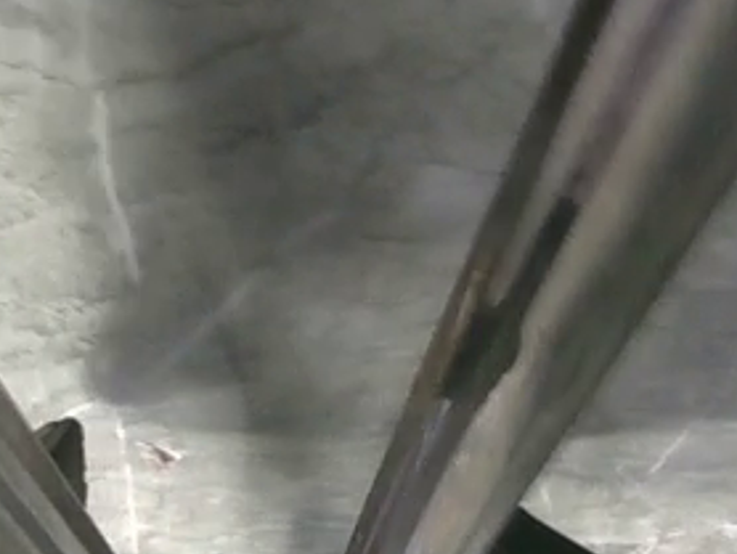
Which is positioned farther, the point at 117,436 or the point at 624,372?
the point at 117,436

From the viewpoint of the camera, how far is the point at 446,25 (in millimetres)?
89

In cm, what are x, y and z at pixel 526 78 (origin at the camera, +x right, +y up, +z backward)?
(1.4, 1.7, -9.3)

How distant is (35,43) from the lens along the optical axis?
0.312ft

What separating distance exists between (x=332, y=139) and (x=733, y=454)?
76 millimetres

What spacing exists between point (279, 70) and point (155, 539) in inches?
4.95

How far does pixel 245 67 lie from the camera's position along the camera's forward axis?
0.10m

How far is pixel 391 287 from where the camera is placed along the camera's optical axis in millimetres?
120

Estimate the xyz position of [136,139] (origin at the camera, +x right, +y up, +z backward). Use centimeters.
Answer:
(-2.3, 1.4, -10.4)

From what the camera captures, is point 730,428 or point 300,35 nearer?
point 300,35

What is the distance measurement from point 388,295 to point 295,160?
0.94 inches

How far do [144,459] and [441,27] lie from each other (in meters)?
0.10

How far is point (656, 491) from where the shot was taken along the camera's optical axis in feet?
0.51

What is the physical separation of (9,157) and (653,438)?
0.295ft

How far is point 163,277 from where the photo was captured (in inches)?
4.85

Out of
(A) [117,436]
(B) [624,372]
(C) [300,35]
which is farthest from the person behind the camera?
(A) [117,436]

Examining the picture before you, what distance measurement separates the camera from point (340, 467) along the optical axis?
6.30 inches

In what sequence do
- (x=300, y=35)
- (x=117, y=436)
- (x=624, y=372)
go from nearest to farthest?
(x=300, y=35), (x=624, y=372), (x=117, y=436)

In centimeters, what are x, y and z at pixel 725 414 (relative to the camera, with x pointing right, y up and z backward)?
(4.5, -1.7, -13.5)

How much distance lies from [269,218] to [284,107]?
0.056 feet

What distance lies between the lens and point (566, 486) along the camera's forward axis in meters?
0.16

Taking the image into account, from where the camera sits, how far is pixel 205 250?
0.388 feet

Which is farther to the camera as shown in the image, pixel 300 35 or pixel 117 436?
pixel 117 436
